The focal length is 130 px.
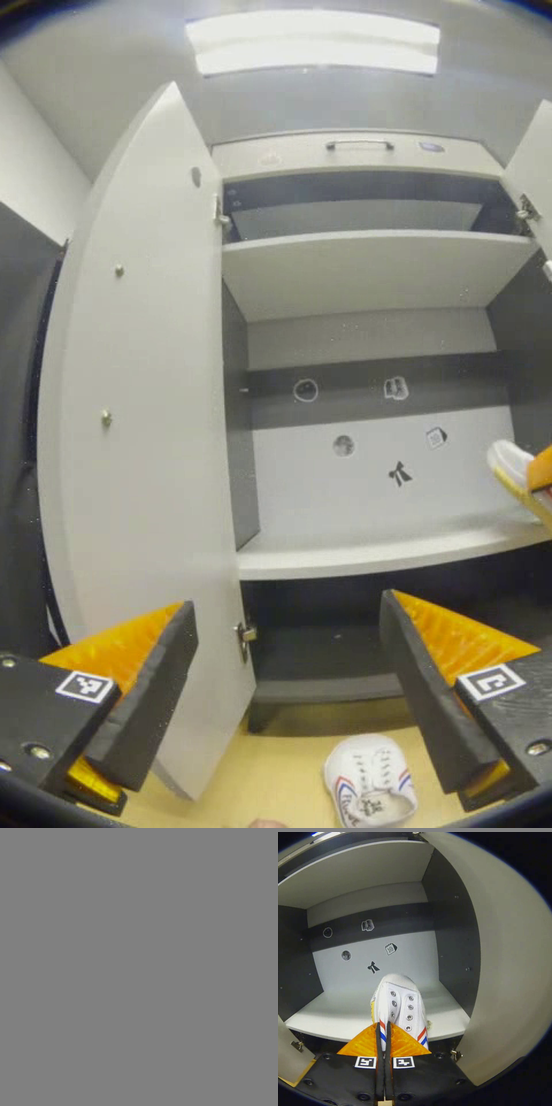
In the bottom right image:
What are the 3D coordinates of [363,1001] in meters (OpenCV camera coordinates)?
(-0.154, 0.117, 0.338)

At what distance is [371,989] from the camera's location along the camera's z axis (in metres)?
0.437

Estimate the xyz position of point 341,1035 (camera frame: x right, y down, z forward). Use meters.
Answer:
(-0.141, 0.160, 0.183)

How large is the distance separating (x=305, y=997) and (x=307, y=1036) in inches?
6.56

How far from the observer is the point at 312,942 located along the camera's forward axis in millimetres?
342

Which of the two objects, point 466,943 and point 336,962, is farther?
point 336,962

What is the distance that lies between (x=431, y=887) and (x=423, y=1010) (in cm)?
35.5

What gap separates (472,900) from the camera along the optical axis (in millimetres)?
127

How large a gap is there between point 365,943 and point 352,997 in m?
0.219

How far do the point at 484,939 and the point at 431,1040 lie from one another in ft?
0.685

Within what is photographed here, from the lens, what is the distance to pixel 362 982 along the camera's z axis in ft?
1.400

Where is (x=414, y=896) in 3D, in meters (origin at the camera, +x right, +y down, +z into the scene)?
(0.017, -0.291, 0.363)

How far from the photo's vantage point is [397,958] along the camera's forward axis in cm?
42.1

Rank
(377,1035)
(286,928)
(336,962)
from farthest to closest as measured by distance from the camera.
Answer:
(336,962)
(286,928)
(377,1035)

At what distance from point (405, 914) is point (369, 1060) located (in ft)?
1.408

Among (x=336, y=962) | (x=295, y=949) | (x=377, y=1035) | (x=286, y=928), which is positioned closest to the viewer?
(x=377, y=1035)

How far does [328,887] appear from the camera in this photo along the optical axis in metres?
0.230

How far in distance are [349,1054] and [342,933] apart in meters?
0.431

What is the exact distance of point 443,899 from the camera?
246 mm

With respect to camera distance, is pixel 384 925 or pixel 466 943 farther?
pixel 384 925

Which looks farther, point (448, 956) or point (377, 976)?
point (377, 976)

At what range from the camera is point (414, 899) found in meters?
0.367

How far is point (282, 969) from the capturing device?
0.195 m
